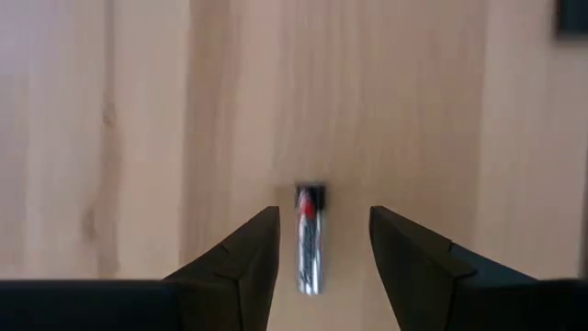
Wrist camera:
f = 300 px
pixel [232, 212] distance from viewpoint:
5.9 in
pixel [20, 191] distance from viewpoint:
6.6 in
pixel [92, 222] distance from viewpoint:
6.4 in
